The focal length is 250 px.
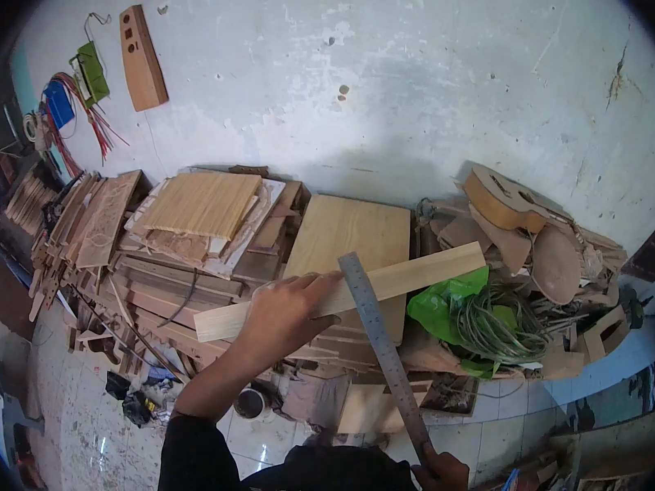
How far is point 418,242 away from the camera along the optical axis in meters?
0.847

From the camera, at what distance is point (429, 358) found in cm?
70.7

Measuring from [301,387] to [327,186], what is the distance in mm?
1003

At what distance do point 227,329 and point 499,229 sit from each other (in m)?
0.712

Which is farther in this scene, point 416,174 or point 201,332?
point 416,174

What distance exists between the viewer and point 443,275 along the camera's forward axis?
1.141 ft

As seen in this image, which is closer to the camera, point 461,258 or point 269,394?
point 461,258

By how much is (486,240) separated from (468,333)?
319mm

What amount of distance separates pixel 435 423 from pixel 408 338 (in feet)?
2.860

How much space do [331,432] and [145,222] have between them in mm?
1315

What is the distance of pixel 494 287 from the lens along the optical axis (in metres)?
0.605

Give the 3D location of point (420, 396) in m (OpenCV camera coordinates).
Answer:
(0.433, 0.700, 0.960)

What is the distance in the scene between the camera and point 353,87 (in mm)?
602

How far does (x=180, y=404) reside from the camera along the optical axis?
30.1 centimetres

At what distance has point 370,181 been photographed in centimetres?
87.4

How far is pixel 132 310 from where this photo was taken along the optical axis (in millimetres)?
765

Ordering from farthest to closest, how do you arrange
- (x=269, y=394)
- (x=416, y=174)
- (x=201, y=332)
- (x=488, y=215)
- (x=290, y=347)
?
(x=269, y=394)
(x=416, y=174)
(x=488, y=215)
(x=201, y=332)
(x=290, y=347)

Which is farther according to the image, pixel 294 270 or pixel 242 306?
pixel 294 270

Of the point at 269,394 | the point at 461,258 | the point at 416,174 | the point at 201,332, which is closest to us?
the point at 201,332

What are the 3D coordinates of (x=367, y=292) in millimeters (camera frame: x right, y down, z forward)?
(55, 64, 337)

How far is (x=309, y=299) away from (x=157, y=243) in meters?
0.650

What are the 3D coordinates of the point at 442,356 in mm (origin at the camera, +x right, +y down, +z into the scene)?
(333, 318, 620)

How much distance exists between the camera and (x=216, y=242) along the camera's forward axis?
659 millimetres
